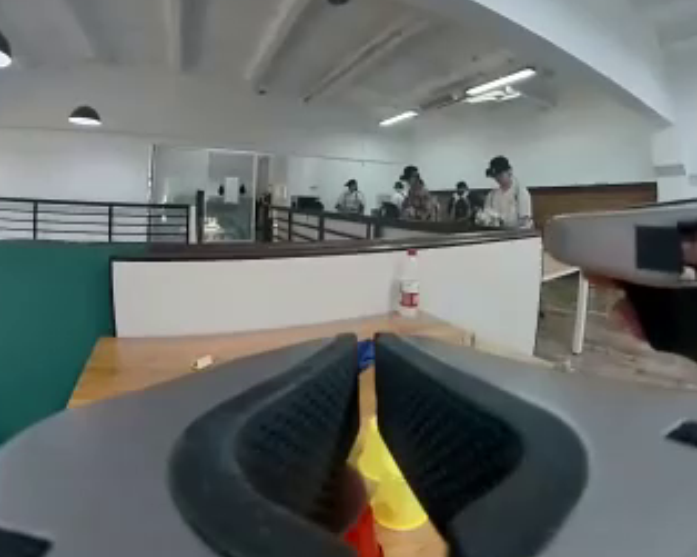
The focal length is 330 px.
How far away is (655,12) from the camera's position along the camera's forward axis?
2076mm

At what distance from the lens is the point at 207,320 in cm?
91.3

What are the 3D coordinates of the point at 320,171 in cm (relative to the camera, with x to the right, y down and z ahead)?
(-50.1, -184.4, 564.4)

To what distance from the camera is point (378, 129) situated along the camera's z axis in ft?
18.015

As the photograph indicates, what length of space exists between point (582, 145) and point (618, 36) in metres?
2.205

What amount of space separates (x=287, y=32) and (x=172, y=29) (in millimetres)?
1623

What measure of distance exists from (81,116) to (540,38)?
5670mm

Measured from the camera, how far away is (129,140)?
4679 millimetres

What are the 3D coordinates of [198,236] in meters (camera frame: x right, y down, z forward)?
(-2.504, -0.614, 5.361)

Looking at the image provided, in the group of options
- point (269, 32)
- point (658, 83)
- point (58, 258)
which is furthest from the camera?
point (269, 32)

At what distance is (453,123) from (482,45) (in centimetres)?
188.8

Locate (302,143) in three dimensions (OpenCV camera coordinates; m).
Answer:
(-0.833, -2.363, 5.550)

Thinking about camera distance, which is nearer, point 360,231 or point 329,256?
point 329,256

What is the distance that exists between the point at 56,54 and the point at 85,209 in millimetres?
2564

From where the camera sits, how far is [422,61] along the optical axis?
4.066m

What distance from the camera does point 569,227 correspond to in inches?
5.28

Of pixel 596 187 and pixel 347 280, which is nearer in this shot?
pixel 347 280

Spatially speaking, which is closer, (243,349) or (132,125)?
(243,349)

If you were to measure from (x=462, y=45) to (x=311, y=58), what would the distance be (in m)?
2.240

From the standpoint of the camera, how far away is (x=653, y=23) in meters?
2.268

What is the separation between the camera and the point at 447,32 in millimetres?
3297

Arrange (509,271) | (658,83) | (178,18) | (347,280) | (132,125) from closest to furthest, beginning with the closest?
(347,280), (509,271), (658,83), (178,18), (132,125)

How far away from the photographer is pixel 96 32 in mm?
3131
